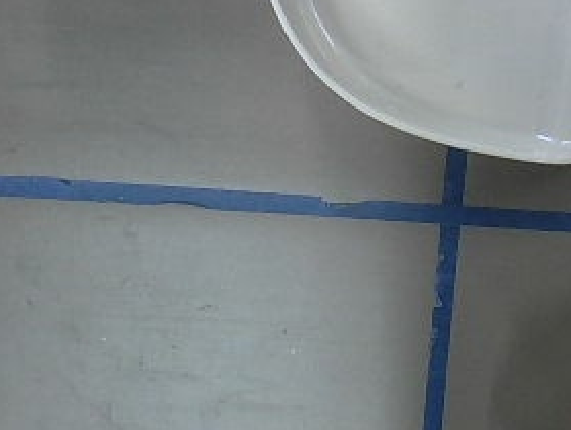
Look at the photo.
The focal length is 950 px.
The spot at pixel (35, 375) — depth? Answer: 474mm.
How far is the spot at pixel (54, 160) from me, looking through this camera? Answer: 470mm.
From this vantage point, how far off is the spot at pixel (408, 78)? Answer: 457mm.
How far back from the lens is the spot at pixel (7, 60)? Answer: 470mm.
Estimate the real-world distance between the spot at pixel (54, 160) and the spot at pixel (449, 123). Answer: 190mm.
Is the spot at pixel (449, 123) out past 1000mm from the camera? Answer yes or no. Answer: No.
Give me the range from the camera to the spot at pixel (484, 392). Answer: 462mm.
